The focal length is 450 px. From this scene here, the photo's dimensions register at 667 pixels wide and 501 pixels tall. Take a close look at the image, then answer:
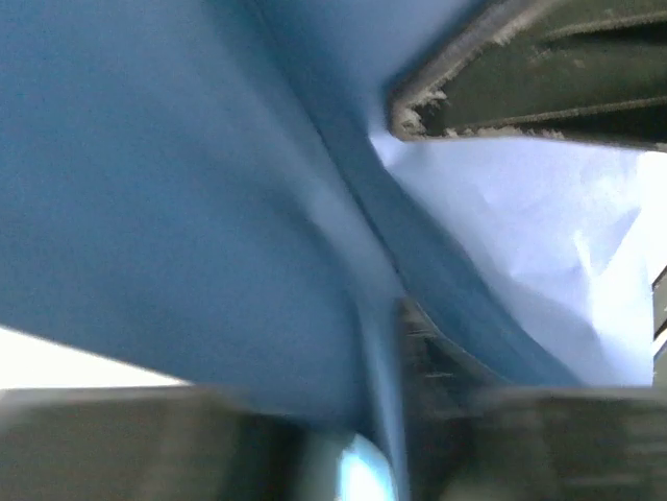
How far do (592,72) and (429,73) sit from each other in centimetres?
3.3

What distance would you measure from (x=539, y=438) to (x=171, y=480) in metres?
0.03

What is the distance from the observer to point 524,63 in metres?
0.09

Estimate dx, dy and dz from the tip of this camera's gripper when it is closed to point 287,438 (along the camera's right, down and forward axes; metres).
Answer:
(-0.018, 0.000, -0.104)

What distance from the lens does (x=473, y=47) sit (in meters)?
0.08

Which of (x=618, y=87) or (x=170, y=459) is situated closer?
(x=170, y=459)

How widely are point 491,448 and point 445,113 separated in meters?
0.08

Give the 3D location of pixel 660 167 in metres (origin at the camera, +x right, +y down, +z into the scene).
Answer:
(0.293, -0.075, 0.373)

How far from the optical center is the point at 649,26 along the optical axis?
3.09 inches

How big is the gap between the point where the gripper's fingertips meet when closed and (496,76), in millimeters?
83

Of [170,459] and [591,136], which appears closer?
[170,459]

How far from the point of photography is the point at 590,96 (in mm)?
92

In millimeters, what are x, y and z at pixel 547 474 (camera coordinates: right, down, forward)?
(14, 15, 29)

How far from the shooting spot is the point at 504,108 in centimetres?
9.5

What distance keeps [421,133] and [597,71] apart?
0.126 feet

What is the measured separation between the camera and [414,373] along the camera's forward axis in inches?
3.31

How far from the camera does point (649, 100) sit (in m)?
0.09

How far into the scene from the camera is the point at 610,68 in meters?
0.09

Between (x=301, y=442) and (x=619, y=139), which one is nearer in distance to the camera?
(x=301, y=442)

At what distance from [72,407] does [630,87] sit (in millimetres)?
109

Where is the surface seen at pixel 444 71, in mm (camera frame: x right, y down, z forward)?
(22, -36, 88)

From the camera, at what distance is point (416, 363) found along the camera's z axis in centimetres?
8.8

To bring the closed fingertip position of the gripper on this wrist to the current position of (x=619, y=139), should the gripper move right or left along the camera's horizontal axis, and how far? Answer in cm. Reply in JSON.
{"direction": "right", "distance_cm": 5.1}
